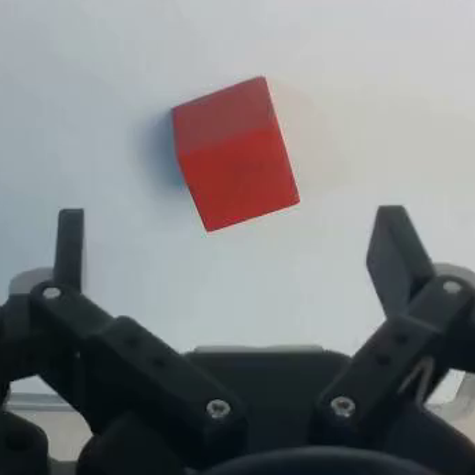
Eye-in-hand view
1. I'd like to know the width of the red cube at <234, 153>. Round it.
My estimate is 2 inches.
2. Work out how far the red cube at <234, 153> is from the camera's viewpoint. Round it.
I'd say 15 inches.
